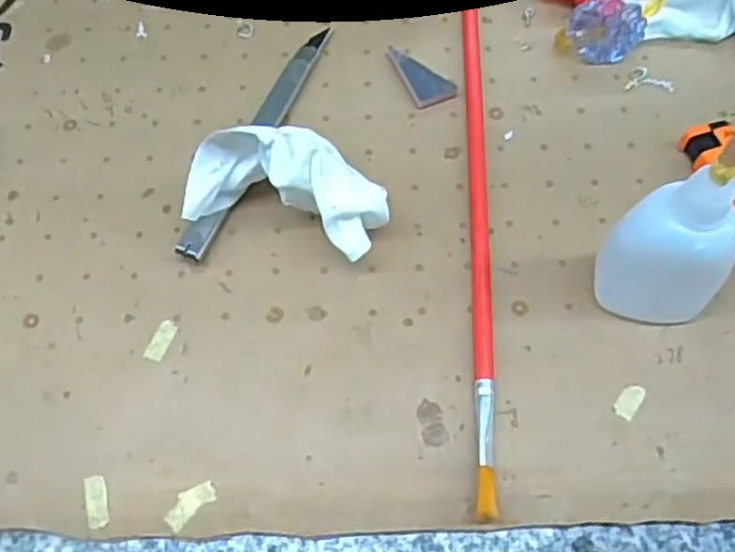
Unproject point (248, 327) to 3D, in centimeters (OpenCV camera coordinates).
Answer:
(-4.8, 2.1, 29.2)

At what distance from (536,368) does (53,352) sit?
0.631ft

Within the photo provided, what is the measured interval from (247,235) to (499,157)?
11.8 cm

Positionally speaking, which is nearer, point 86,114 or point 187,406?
point 187,406

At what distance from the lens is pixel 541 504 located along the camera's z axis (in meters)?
0.26

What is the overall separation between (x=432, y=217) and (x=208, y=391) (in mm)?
119

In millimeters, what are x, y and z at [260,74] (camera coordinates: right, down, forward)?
(-52, -98, 352)

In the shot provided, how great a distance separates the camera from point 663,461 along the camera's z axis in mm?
267

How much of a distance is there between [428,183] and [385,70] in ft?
0.22

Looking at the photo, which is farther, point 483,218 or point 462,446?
point 483,218

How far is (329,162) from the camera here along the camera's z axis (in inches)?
11.12

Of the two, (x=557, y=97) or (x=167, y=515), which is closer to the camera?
(x=167, y=515)

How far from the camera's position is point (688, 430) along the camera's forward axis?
0.27m

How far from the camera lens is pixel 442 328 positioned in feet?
0.95

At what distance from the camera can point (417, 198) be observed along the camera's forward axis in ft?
1.05

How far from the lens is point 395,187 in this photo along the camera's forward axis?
323 mm

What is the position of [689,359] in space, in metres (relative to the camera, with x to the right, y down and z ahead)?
(0.127, 0.033, 0.283)

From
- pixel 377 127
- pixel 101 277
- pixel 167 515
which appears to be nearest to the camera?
pixel 167 515

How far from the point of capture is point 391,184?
32.4 centimetres

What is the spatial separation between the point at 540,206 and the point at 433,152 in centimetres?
5.4

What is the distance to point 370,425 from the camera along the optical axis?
27.3 cm

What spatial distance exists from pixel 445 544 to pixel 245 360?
103 millimetres

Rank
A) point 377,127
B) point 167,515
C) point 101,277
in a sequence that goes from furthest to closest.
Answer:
point 377,127 → point 101,277 → point 167,515
